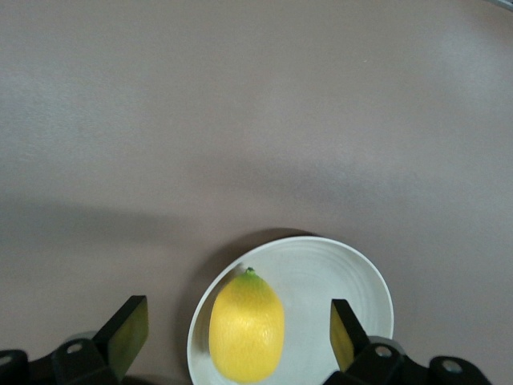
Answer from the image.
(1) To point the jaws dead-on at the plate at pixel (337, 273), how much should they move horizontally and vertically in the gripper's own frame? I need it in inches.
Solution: Right: 3.3 in; down: 0.9 in.
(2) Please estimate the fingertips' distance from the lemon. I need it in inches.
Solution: 3.0 in.
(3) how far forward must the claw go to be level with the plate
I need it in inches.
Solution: 5.2 in.
